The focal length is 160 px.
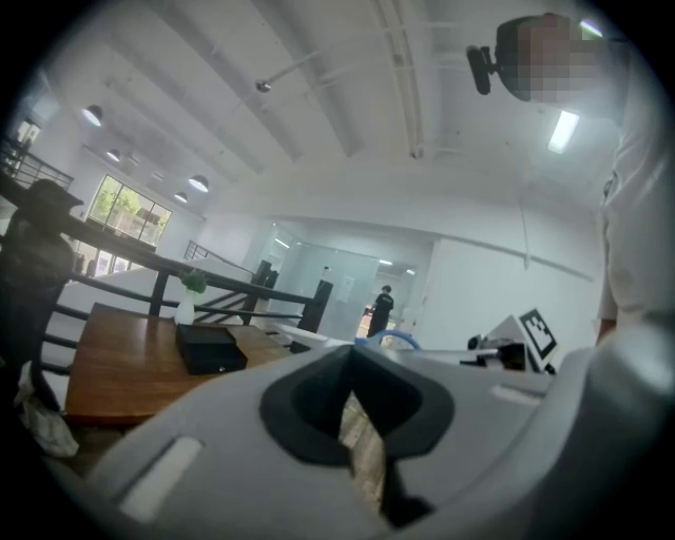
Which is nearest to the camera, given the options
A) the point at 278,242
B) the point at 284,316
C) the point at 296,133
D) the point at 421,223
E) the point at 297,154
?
the point at 284,316

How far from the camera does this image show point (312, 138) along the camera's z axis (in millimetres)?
2661

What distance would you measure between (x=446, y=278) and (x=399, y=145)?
2276mm

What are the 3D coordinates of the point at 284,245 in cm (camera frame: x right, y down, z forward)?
(-183.8, -66.2, 451.7)

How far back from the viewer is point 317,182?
2.675m

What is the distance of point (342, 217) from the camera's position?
219.9 cm

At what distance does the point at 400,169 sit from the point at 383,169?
0.267m

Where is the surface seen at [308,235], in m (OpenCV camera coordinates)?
(-1.158, -0.980, 4.767)

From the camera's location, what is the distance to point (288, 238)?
4642mm

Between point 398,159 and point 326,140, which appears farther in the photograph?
point 326,140

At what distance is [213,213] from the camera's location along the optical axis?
4.248 metres

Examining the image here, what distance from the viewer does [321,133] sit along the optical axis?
97.41 inches

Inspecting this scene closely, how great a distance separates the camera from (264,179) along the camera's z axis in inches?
139.58

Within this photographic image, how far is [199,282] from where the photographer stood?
0.636 m

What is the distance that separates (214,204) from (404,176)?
613.1cm

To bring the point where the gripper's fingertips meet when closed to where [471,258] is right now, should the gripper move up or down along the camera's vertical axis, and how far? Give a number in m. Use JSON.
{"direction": "up", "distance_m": 0.146}

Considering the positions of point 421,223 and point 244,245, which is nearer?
point 421,223

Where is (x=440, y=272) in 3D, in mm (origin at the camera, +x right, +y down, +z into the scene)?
(1015, 56, 1573)

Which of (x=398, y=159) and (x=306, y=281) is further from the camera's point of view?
(x=306, y=281)

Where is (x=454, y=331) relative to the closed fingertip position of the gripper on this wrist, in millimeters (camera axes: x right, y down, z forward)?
(1072, 593, 1245)

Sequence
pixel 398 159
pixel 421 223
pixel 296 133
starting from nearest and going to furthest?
pixel 421 223, pixel 398 159, pixel 296 133

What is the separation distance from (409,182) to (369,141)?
118.4 centimetres

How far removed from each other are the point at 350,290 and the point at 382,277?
3.059ft

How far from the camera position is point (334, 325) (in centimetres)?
385.1

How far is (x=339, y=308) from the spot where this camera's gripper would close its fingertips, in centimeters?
396.4

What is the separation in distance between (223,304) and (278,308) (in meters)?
2.286

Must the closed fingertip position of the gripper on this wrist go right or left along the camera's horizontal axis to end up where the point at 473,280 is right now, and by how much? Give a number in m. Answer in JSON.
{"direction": "right", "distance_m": 1.322}
